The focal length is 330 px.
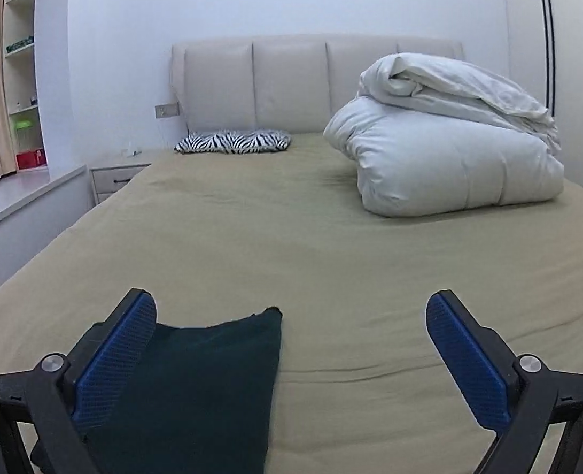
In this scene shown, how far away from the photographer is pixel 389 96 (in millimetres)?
874

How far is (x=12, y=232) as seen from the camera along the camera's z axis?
4.492 feet

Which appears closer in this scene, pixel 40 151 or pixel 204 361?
pixel 204 361

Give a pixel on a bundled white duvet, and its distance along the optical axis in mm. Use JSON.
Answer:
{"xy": [449, 144], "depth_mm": 782}

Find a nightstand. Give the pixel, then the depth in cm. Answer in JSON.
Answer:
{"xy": [118, 176], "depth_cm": 195.6}

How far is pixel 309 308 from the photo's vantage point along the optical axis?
0.521 m

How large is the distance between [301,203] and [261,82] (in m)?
1.193

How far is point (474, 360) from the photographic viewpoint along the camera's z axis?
0.080 m

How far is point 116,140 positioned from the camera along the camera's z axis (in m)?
2.148

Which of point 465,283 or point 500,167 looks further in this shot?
point 500,167

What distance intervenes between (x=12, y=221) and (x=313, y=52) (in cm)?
205.2

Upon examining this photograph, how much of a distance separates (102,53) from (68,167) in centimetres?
88.0

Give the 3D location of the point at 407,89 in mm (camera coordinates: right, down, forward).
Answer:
(333, -412, 833)

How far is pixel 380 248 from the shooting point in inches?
27.97

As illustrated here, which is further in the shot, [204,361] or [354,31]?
[354,31]

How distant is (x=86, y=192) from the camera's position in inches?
81.75

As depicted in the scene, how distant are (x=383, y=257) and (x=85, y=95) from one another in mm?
2374

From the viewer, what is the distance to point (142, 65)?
193.3 centimetres

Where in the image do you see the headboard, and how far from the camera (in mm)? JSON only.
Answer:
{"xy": [300, 85], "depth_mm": 1846}

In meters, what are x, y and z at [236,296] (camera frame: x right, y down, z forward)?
(-0.092, 0.102, 0.554)

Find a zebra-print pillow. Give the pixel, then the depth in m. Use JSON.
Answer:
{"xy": [235, 142], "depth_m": 1.738}
